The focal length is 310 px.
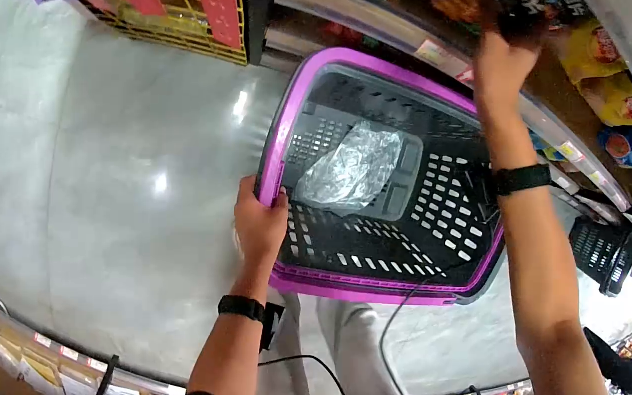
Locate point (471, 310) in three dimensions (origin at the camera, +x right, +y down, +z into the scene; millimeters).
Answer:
(792, 575, 1335)

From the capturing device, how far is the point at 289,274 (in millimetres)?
536

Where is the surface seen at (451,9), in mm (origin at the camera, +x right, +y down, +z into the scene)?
(163, -216, 283)

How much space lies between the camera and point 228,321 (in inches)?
13.74

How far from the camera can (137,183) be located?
0.890 metres

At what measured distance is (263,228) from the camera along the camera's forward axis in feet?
1.477

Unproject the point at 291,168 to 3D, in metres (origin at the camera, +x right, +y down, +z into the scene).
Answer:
(-0.072, -0.088, 0.911)

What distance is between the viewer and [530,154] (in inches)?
10.06

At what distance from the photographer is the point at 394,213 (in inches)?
40.17

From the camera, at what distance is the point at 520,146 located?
259mm

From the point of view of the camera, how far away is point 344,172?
937mm

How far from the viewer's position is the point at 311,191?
935 mm
